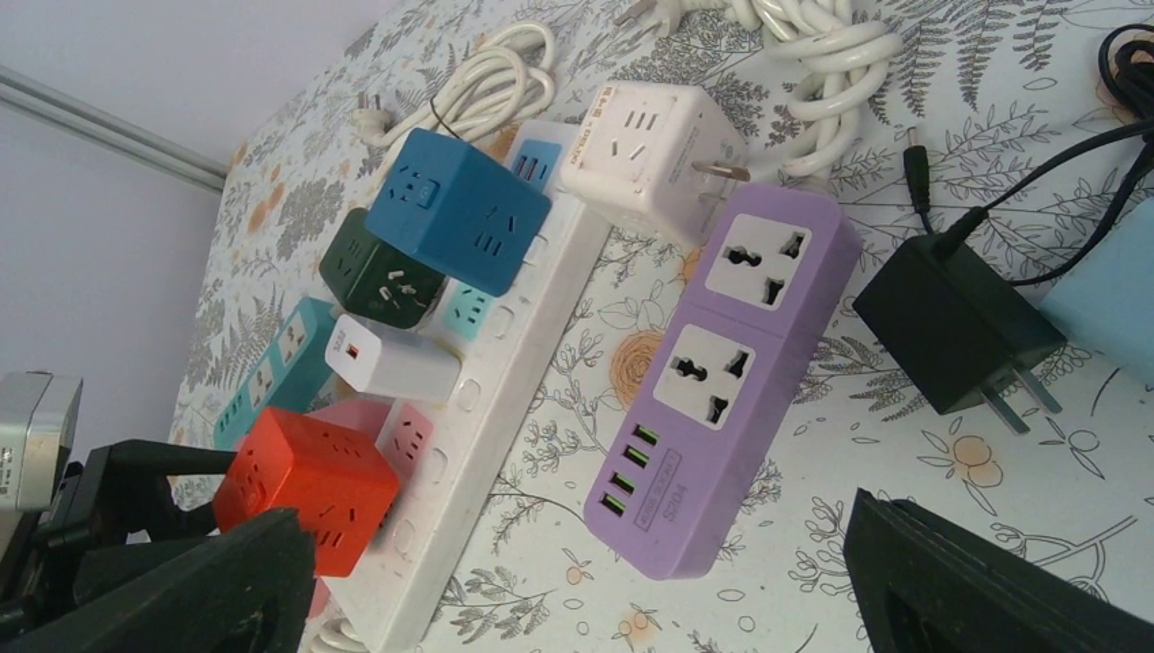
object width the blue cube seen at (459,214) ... 7.9 cm.
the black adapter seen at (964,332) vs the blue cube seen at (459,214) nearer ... The black adapter.
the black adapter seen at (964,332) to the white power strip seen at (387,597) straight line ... 28.9 cm.
